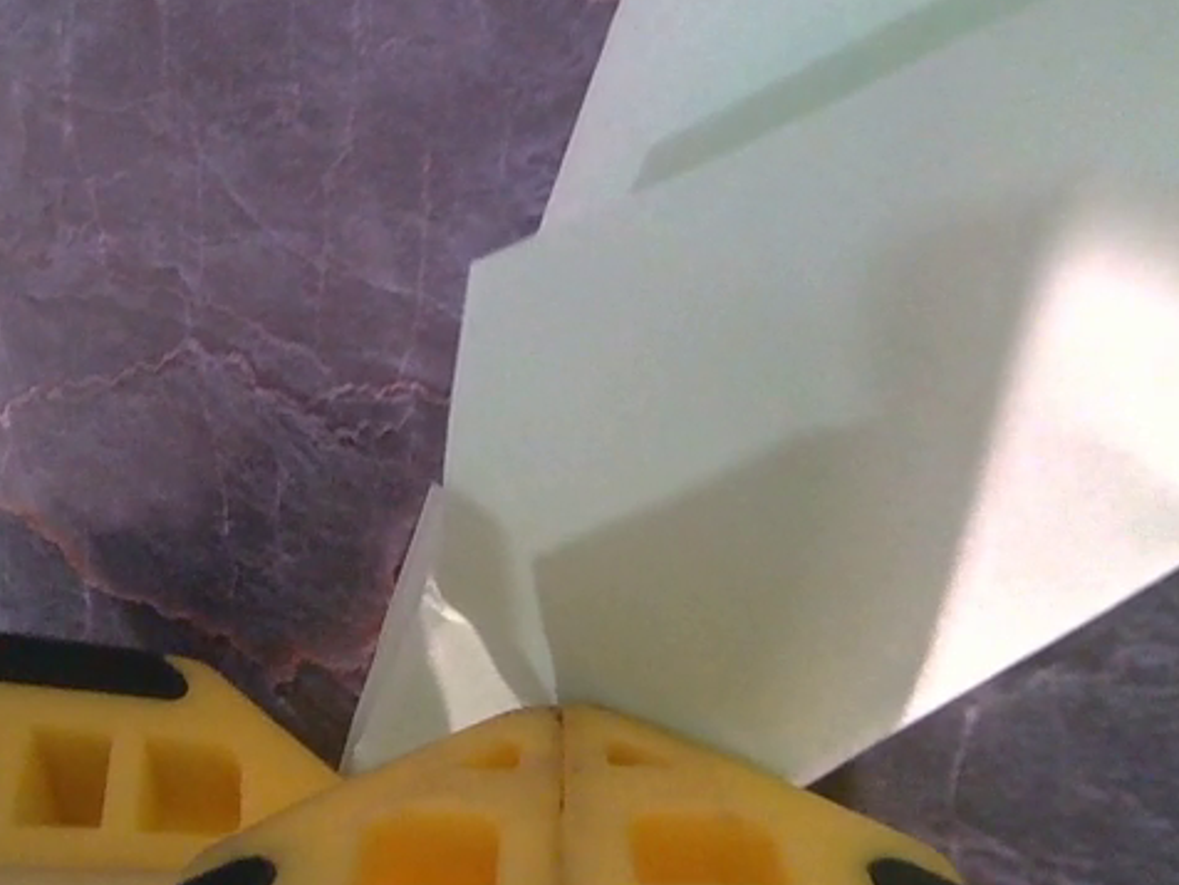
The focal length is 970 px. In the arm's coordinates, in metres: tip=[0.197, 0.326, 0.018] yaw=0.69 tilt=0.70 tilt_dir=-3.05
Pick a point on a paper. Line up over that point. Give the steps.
Paper: at (833, 422)
Spot straight below the gripper: (587, 744)
Offset right in the picture ≈ 0.025 m
Offset up in the picture ≈ 0.034 m
Picture right, in the arm's axes = (cos(yaw), sin(yaw)) = (cos(0.69), sin(0.69)) = (0.771, 0.637)
Picture up, in the arm's axes = (-sin(yaw), cos(yaw)) = (-0.637, 0.771)
Move = offset right * picture right + offset up * picture up = 0.025 * (0.771, 0.637) + 0.034 * (-0.637, 0.771) = (-0.002, 0.042) m
Goal = tip + move = (0.197, 0.326) + (-0.002, 0.042) = (0.195, 0.368) m
Distance to move = sqrt((-0.002)^2 + 0.042^2) = 0.042 m
Lined up to begin with (within 0.02 m)? 0.042 >= 0.02, so no
